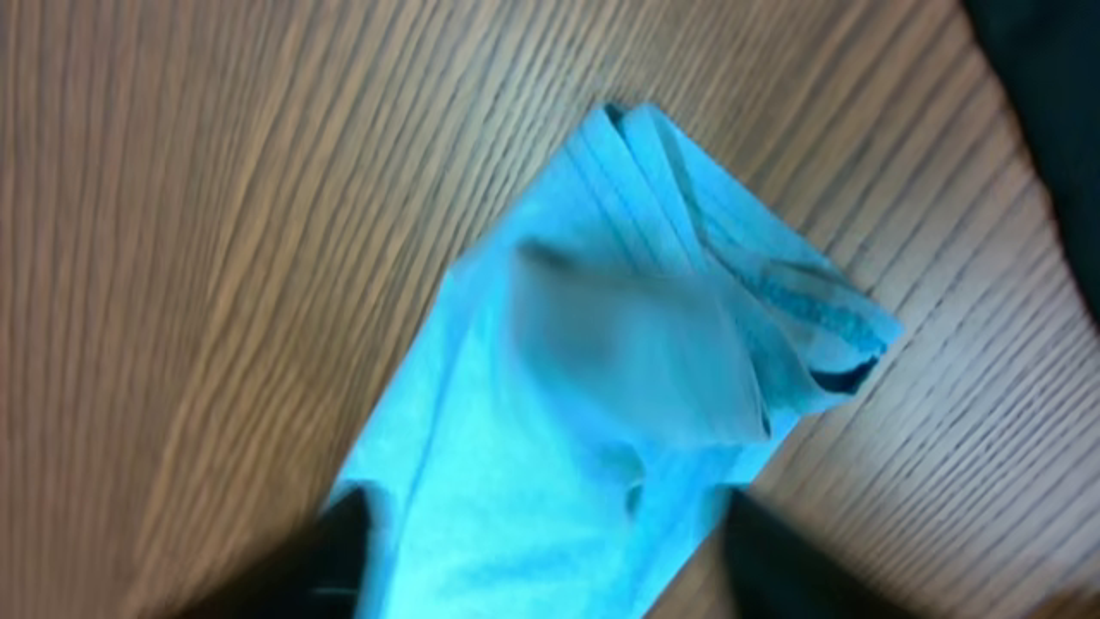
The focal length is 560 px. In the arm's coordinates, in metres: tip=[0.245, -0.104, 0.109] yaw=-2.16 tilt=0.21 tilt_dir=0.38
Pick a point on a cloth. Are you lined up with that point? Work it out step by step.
Cloth: pixel (647, 327)
Spot straight below the gripper: (597, 320)
Offset right in the picture ≈ 0.017 m
Offset up in the picture ≈ -0.002 m
Picture right, in the arm's axes = (cos(yaw), sin(yaw)) = (cos(-2.16), sin(-2.16)) = (-0.556, -0.831)
Picture up, in the arm's axes = (-sin(yaw), cos(yaw)) = (0.831, -0.556)
Move = offset right × picture right + offset up × picture up = 0.017 × (-0.556, -0.831) + (-0.002) × (0.831, -0.556) = (-0.011, -0.013) m
Goal = tip + move = (0.245, -0.104) + (-0.011, -0.013) = (0.234, -0.117) m
Distance to move = √((-0.011)² + (-0.013)²) = 0.017 m
Lined up (within 0.02 m)? 0.017 < 0.02, so yes
